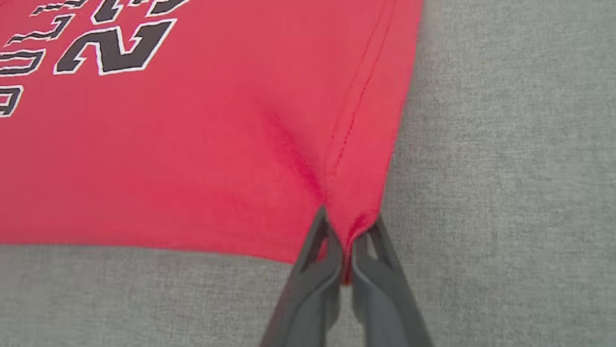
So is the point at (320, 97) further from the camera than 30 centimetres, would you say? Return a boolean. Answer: false
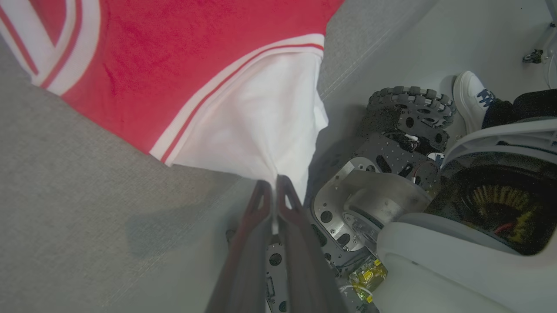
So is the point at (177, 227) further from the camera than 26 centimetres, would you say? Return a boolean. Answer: false
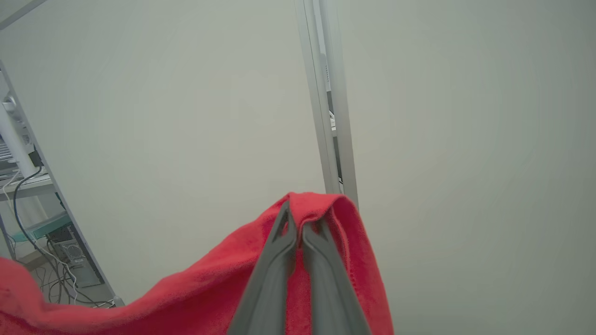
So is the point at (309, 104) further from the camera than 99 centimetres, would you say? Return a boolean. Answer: false
